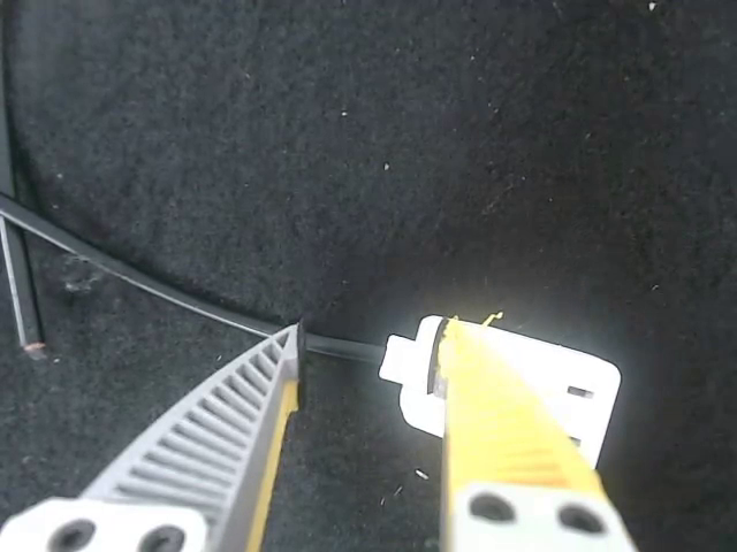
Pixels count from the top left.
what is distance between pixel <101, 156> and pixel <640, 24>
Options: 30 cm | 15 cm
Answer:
15 cm
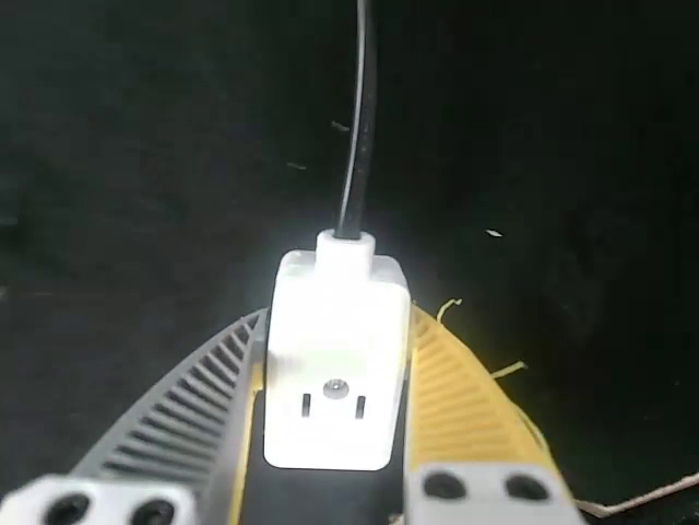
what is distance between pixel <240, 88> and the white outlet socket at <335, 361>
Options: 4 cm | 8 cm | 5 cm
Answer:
8 cm
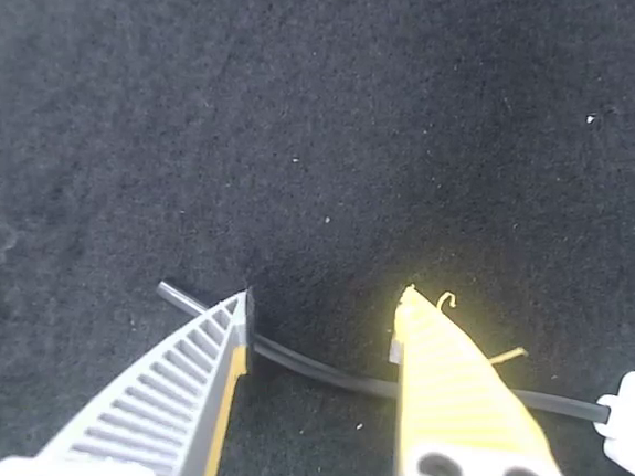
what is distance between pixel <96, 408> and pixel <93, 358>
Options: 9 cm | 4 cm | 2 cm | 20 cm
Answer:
4 cm
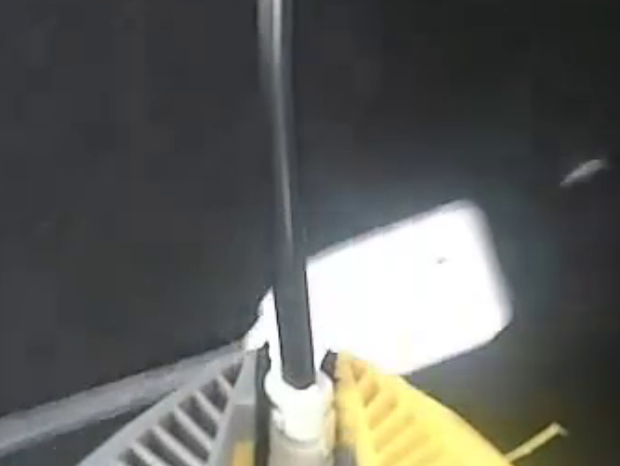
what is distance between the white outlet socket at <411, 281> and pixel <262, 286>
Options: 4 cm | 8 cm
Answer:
4 cm
